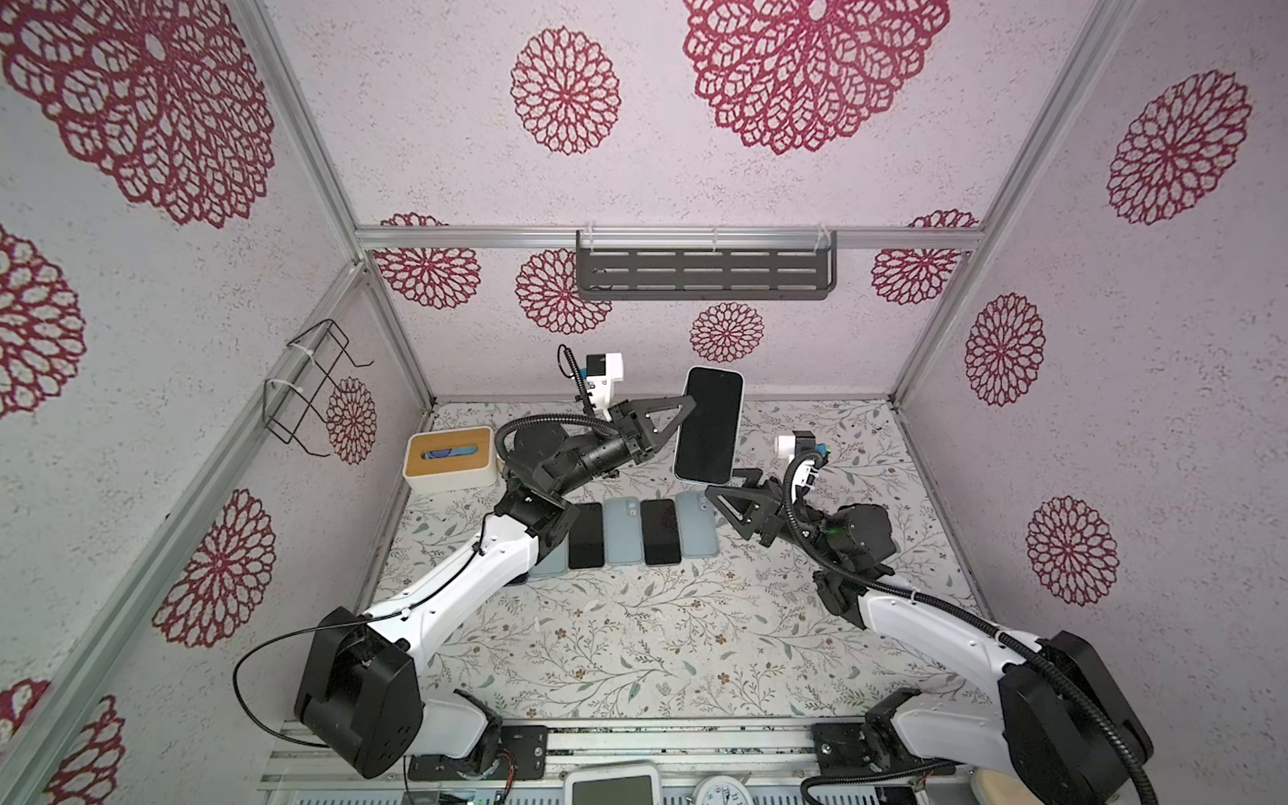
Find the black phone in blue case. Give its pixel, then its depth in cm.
(661, 541), 97.9 cm
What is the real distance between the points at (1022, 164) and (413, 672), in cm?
114.6
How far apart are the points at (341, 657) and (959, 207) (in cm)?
117.0
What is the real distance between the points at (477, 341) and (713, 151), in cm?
63.2
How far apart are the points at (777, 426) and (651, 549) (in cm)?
44.6
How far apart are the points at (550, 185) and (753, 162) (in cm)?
35.4
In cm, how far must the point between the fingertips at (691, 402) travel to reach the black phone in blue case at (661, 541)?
42.4
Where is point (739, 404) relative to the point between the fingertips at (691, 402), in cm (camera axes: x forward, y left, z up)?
-0.4, -5.9, -0.4
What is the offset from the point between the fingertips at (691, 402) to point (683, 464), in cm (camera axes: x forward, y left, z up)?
-1.0, 1.2, -7.9
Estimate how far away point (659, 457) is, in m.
1.124
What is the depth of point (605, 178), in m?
0.875
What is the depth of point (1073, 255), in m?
0.782
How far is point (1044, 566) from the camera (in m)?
0.850
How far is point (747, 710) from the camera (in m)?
0.803
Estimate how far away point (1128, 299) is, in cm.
69.6
